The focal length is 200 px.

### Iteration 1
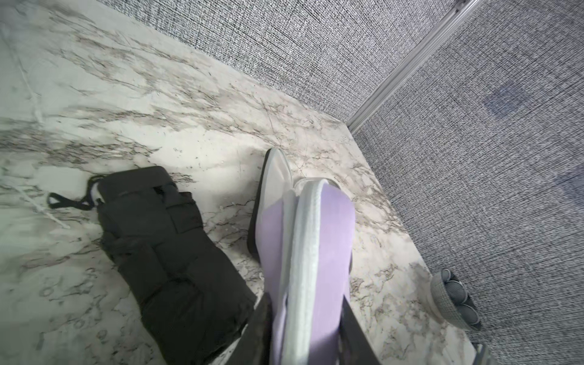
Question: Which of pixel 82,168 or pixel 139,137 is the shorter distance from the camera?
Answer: pixel 82,168

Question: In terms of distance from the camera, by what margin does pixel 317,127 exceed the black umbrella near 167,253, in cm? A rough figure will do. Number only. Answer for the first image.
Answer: 44


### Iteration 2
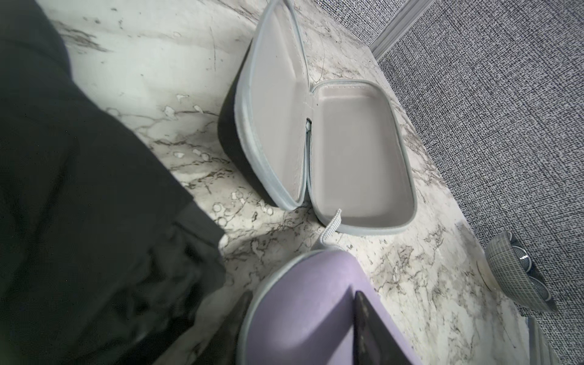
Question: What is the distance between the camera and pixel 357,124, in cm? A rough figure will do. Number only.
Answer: 21

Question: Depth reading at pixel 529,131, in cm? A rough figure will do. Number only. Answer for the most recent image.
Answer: 42


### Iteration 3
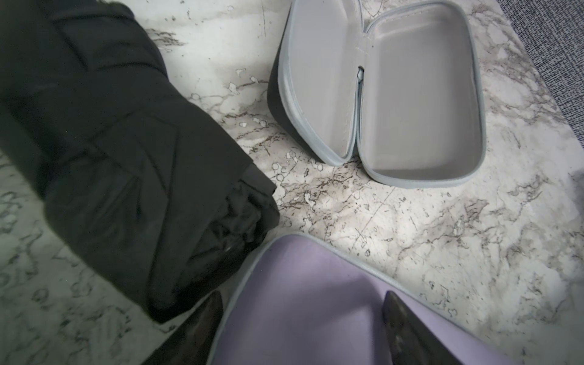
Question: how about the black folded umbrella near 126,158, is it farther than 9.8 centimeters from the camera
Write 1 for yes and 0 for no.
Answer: 0

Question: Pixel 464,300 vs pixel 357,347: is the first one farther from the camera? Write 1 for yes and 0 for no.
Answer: 1

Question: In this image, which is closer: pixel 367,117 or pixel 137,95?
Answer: pixel 137,95

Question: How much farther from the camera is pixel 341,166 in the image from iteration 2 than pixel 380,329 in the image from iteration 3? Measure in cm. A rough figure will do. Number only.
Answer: 9

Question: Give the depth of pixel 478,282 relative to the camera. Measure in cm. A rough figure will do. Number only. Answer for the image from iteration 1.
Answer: 53

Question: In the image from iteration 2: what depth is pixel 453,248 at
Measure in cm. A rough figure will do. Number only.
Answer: 31

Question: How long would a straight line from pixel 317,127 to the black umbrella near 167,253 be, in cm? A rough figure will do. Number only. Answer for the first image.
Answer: 51

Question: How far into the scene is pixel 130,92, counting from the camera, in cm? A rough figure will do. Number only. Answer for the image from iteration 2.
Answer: 11

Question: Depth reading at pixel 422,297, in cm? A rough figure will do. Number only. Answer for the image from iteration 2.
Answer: 20

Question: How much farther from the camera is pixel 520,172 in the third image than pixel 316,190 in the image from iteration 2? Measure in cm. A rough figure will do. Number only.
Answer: 8

